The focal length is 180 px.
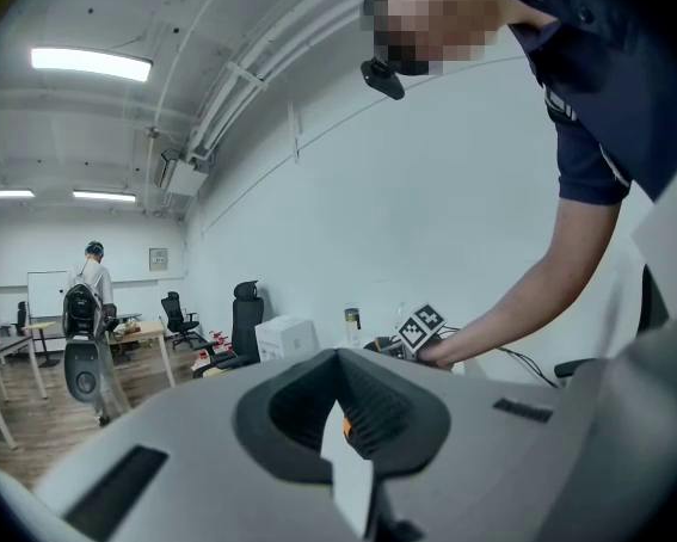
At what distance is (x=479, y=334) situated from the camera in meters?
0.295

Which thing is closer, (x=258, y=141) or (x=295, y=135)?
(x=295, y=135)

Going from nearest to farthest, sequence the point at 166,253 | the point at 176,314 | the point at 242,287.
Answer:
the point at 242,287 → the point at 176,314 → the point at 166,253

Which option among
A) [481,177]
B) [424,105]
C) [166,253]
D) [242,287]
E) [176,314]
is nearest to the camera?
[481,177]

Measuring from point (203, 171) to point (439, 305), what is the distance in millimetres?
3258

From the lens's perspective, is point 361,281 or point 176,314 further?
point 176,314

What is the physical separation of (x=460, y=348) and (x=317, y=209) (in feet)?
3.648

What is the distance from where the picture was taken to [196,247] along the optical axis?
9.947 ft

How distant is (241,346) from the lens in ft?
4.672

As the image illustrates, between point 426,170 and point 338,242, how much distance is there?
0.638 m

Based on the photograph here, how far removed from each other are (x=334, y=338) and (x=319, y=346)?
0.565 ft

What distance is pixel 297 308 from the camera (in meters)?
1.348

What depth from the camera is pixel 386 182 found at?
89.0 cm

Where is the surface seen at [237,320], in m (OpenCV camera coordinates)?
(-0.930, 0.466, 1.497)

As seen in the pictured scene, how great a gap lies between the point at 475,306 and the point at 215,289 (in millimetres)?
3063

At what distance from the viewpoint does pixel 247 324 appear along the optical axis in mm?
1410

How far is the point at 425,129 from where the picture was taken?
28.73 inches

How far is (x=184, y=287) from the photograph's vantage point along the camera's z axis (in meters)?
3.819

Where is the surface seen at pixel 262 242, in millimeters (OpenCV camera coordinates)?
(-714, -259, 1583)

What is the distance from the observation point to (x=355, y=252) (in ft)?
3.385

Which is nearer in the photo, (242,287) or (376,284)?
(376,284)

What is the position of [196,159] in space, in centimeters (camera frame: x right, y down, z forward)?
(-204.7, -159.4, 188.6)

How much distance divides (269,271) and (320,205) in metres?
0.772
